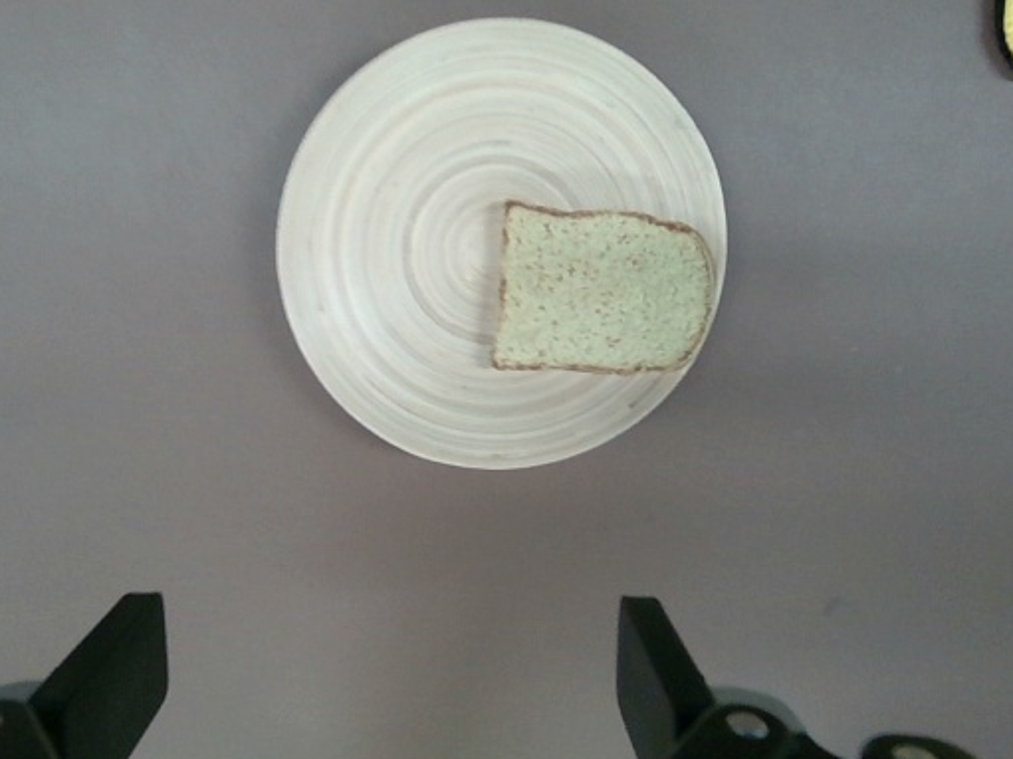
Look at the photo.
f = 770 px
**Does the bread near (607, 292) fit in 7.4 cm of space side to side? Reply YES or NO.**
NO

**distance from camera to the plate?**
51.5 cm

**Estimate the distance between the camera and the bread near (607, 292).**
52.3 cm

